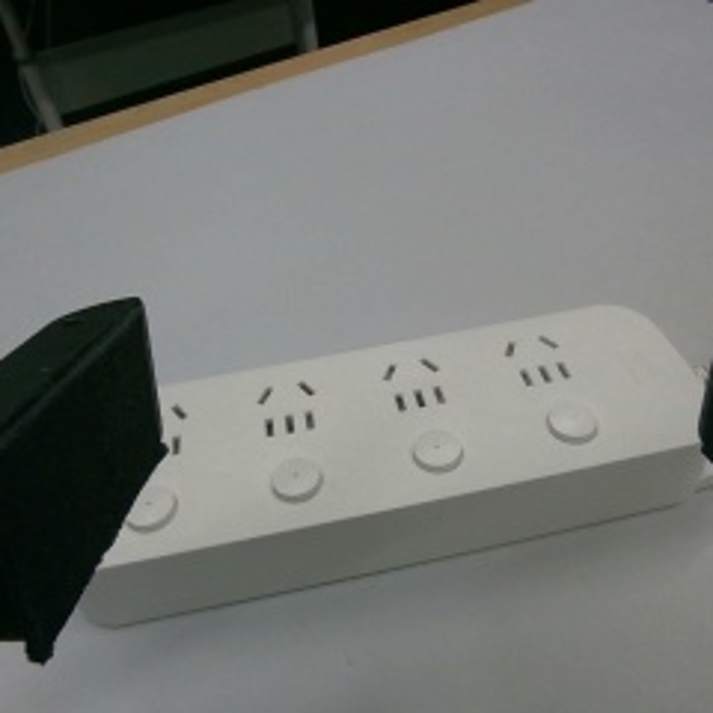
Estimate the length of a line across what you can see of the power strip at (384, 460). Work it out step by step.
Actual span ~ 7.3 cm
Endpoints: (363, 351), (405, 563)
Apparent span = sqrt((405 - 363)**2 + (563 - 351)**2) = 216 px
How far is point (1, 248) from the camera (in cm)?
36.2
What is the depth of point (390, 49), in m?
0.566
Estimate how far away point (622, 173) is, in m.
0.369
